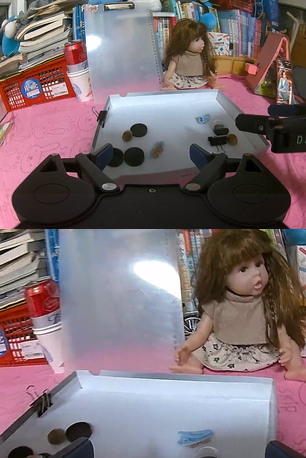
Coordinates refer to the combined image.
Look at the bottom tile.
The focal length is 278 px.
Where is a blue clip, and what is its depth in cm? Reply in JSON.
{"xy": [195, 437], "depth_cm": 28.7}
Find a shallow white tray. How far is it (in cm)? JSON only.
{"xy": [178, 381], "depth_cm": 37.3}
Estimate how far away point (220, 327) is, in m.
0.439
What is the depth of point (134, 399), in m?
0.381
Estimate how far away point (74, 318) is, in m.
0.473
